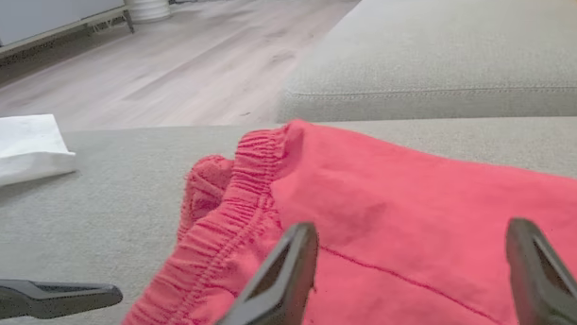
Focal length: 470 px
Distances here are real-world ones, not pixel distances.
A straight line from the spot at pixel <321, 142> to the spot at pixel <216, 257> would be 6.0 cm long.
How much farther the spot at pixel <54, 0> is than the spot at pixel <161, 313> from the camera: 255.7 cm.
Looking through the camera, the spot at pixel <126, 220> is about 33.3 cm away.
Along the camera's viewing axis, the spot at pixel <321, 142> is 19.1 cm out.
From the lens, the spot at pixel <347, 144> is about 19.0 cm away.
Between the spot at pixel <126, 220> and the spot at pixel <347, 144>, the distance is 19.6 cm.
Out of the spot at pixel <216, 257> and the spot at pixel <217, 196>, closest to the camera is the spot at pixel <216, 257>.
